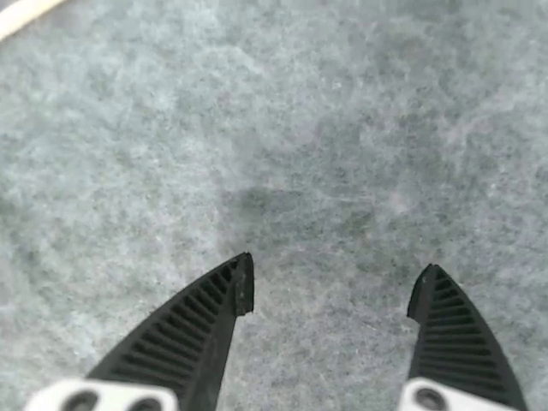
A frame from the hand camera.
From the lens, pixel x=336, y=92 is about 5in away.
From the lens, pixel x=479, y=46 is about 5in away.
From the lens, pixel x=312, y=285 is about 5in away.
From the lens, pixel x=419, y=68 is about 5in away.
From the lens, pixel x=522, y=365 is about 5in away.
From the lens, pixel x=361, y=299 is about 5in away.
